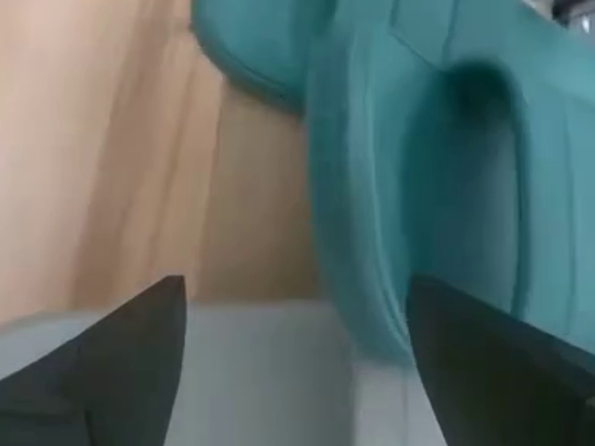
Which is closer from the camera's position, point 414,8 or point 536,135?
point 536,135

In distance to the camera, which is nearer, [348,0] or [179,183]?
[348,0]

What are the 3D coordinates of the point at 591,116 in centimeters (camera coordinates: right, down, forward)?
(9.8, -3.6, 17.6)

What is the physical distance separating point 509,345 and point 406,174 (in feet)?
0.28

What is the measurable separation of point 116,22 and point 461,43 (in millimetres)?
254

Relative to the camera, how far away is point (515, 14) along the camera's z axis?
0.23m

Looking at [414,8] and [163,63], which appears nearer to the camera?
[414,8]

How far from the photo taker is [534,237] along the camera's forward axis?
0.489 feet

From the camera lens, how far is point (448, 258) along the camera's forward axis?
16.0 centimetres

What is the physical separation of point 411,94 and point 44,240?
268mm

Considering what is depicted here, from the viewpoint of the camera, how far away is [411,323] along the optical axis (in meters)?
0.11

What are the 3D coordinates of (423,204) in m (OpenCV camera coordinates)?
(0.039, -0.006, 0.160)

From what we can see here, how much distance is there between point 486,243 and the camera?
0.16 m

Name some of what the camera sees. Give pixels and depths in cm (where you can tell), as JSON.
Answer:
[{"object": "grey slide", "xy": [229, 374]}, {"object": "teal slide", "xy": [464, 155], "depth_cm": 16.7}]

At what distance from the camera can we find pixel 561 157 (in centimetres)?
16.1

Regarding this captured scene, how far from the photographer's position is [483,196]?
6.37 inches

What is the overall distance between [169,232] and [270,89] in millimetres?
173

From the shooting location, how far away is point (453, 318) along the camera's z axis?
0.292 feet
